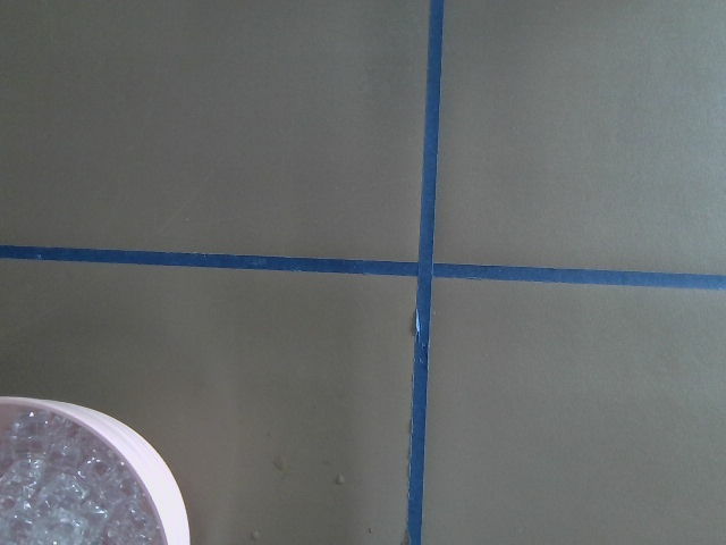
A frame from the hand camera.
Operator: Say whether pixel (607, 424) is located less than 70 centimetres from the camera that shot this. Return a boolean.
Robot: true
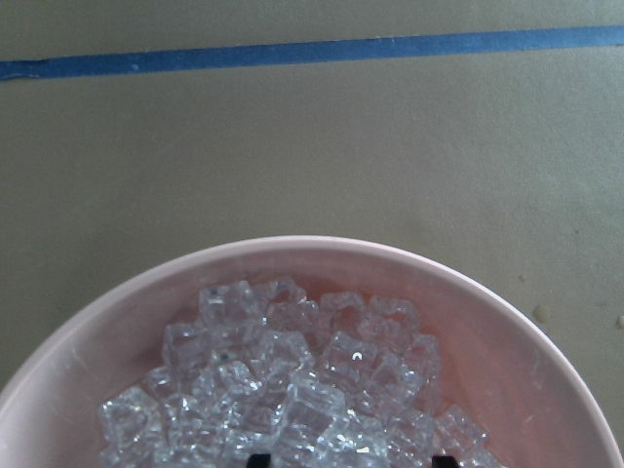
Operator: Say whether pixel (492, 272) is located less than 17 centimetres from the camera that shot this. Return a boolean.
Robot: false
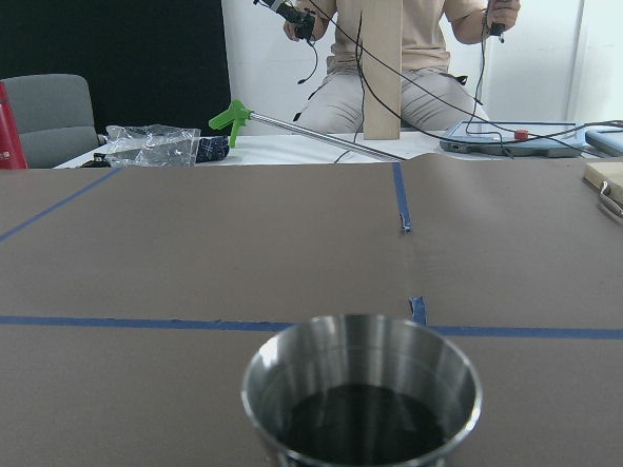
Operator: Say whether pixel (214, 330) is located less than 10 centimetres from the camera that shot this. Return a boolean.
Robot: false
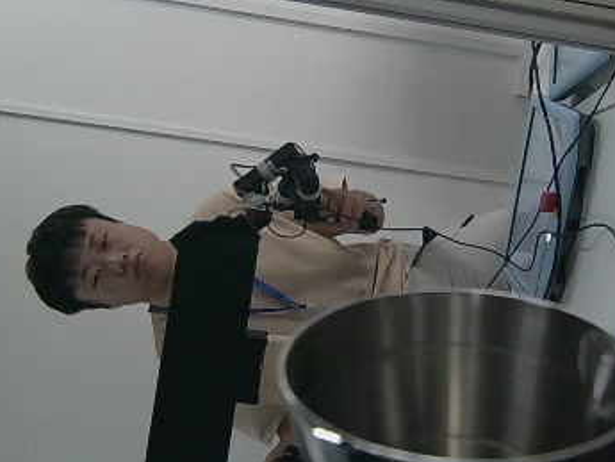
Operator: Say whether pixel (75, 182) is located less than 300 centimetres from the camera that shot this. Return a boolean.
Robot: true
